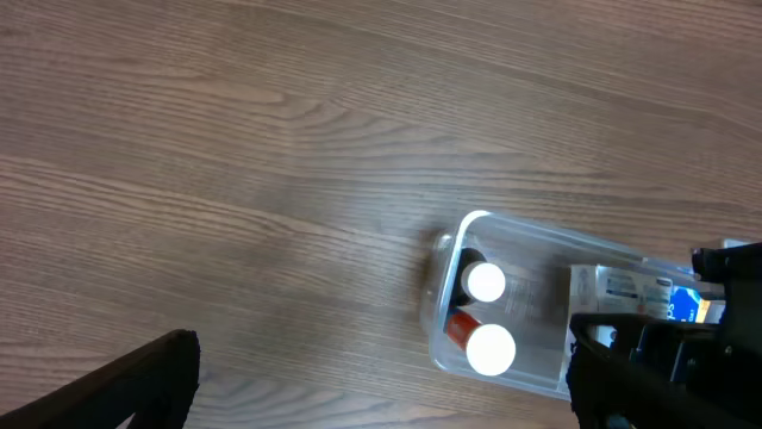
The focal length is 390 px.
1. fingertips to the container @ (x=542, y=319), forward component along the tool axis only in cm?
25.2
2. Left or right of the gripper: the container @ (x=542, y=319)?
right
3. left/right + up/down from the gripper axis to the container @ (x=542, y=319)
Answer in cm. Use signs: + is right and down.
[17.1, 21.1]
